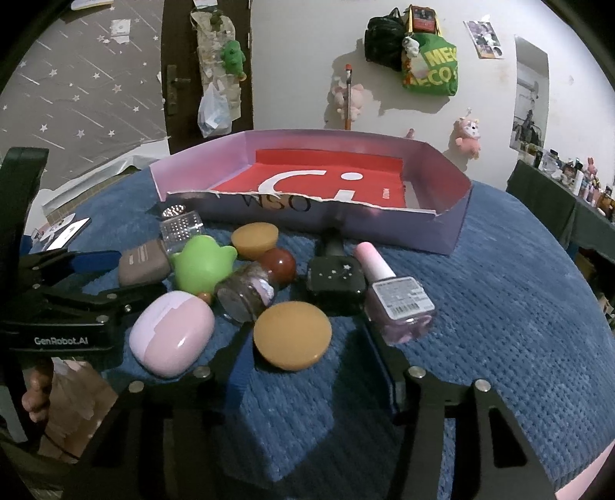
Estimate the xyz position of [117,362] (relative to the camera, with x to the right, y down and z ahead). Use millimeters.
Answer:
(-116, 58, 99)

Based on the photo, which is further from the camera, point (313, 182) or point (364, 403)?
point (313, 182)

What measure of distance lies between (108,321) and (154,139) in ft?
3.160

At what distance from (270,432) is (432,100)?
5.163 feet

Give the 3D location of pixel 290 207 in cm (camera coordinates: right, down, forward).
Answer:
(-1.5, -4.8, 18.5)

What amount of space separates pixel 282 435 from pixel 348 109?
4.683ft

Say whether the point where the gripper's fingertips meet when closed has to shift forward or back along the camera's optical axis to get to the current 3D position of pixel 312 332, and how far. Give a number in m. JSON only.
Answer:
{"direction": "back", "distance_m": 0.022}

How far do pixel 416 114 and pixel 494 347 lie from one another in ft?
4.810

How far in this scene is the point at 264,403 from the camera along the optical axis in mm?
95

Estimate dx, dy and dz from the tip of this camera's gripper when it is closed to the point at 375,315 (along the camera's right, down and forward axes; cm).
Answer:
(3.5, -1.1, -0.7)

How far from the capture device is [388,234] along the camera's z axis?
0.594 feet

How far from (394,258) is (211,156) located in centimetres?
29.3

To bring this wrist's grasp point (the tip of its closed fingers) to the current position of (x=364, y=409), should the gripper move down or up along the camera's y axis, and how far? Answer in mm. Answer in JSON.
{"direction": "down", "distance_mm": 29}

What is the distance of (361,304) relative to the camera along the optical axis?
0.435ft

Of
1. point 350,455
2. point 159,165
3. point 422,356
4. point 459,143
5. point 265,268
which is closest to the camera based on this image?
point 350,455

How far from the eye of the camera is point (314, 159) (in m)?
0.363

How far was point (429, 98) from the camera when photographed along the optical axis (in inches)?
38.69

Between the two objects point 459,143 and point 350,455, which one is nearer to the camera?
point 350,455

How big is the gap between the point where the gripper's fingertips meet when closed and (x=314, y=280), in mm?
29

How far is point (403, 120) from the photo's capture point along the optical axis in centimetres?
113.2

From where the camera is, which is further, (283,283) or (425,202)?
(425,202)

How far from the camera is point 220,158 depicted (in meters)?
0.324

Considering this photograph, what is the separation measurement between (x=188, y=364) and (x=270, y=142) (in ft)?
1.244

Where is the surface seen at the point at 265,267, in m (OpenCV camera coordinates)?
(-0.025, 0.000, 0.138)

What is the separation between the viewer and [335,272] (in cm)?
13.8

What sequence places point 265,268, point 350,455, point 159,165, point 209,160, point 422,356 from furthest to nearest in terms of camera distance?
point 209,160 → point 159,165 → point 265,268 → point 422,356 → point 350,455

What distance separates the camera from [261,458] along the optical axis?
7.4 centimetres
